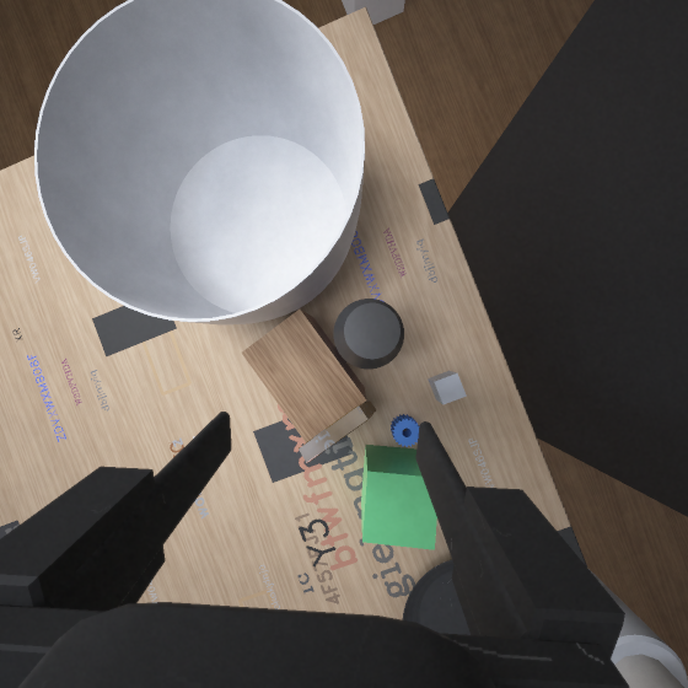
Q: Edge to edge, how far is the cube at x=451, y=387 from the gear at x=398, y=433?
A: About 3.0 centimetres.
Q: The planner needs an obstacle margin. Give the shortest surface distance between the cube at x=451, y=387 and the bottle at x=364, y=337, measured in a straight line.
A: About 5.3 centimetres.
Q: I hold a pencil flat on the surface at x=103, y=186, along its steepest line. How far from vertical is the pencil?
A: About 4°.
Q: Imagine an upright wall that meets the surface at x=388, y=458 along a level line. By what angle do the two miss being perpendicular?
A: About 90°.
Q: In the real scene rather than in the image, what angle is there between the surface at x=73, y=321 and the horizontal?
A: About 0°.
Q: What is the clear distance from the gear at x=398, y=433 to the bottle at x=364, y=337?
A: About 6.4 centimetres.
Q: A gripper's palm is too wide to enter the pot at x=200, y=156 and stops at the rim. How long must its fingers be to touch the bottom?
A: About 10.8 centimetres.
